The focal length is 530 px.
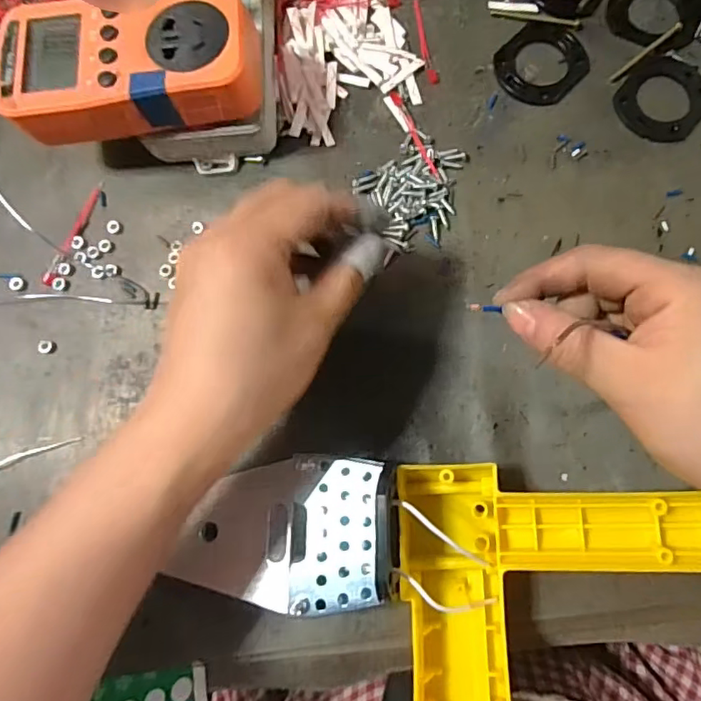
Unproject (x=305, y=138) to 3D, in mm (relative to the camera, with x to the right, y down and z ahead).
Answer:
(-25, -131, 324)

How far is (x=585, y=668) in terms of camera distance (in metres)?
0.320

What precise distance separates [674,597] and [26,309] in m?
0.383

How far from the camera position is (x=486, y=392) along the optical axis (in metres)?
0.284

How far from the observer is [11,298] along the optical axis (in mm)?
335

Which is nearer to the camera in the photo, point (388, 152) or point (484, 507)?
point (484, 507)

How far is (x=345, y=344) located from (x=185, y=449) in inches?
4.81

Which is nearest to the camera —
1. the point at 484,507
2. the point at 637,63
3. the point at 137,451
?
the point at 137,451

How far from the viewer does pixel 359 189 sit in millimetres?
312

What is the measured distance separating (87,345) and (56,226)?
0.076 meters

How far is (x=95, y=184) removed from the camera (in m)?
0.342

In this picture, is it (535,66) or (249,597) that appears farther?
(535,66)

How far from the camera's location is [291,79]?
0.323m

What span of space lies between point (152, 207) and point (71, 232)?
4.7cm

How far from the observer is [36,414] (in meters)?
0.320

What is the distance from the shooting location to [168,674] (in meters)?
0.287

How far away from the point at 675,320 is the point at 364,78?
24.7cm

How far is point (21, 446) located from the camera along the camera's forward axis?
0.316 m

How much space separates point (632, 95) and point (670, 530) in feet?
0.828

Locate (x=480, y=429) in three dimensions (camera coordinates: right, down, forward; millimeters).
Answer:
(72, 41, 281)

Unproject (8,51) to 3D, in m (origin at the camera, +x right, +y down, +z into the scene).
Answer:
(-0.170, -0.154, 0.289)

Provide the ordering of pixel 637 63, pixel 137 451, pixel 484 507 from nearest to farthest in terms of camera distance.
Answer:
1. pixel 137 451
2. pixel 484 507
3. pixel 637 63
